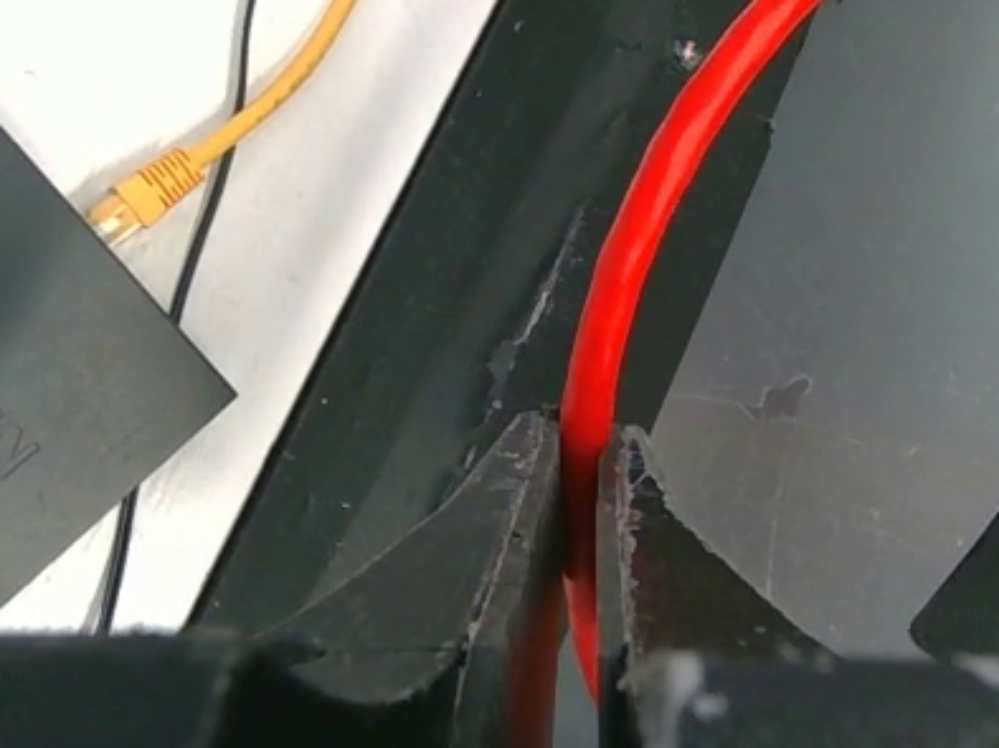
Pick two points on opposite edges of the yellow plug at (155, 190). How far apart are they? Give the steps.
Actual span: about 3.2 cm
Opposite edges: (97, 229), (198, 162)
Span in pixels = sqrt((198 - 97)^2 + (229 - 162)^2) = 121 px
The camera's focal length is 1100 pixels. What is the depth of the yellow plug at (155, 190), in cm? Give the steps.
Depth = focal length * actual span / span in pixels = 1100 * 3.2 / 121 = 29.1 cm
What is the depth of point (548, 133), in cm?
38.5
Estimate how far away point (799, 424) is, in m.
0.478
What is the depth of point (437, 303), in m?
0.364
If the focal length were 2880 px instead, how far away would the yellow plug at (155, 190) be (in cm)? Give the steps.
Depth = focal length * actual span / span in pixels = 2880 * 3.2 / 121 = 76.2 cm
